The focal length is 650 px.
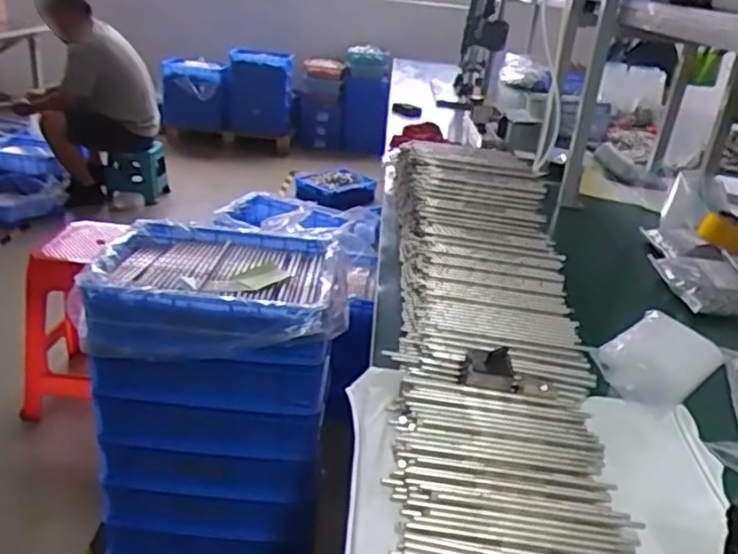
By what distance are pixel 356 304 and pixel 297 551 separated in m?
0.652

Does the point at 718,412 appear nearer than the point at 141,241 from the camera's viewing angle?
Yes

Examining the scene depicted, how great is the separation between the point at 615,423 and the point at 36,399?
154.3 cm

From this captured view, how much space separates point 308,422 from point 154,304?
0.332 meters

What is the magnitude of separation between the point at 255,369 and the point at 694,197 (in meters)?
1.075

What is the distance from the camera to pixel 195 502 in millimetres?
1240

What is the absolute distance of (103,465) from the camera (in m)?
1.207

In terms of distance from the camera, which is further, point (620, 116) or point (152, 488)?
point (620, 116)

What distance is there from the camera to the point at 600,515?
65.5 cm

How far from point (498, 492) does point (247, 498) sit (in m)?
0.696

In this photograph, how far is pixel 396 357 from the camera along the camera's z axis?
86.1 cm

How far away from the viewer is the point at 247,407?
1126 mm

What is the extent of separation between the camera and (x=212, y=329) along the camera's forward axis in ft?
3.446

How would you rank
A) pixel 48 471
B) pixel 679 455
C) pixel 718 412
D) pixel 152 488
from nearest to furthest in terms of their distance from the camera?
pixel 679 455
pixel 718 412
pixel 152 488
pixel 48 471

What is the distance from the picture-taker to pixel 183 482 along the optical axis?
1220mm

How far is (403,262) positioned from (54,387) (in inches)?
45.34

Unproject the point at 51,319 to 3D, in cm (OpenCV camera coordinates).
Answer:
(-88.3, 11.7, 180.3)

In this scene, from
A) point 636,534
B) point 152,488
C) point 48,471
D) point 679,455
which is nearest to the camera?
point 636,534

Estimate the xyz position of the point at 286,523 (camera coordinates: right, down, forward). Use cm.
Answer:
(-15.9, 47.2, 124.2)

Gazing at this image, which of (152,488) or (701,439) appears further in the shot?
(152,488)

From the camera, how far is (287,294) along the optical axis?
1121 mm

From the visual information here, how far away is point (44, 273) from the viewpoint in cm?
166.9

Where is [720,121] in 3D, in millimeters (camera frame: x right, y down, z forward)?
(815, -361, 1499)
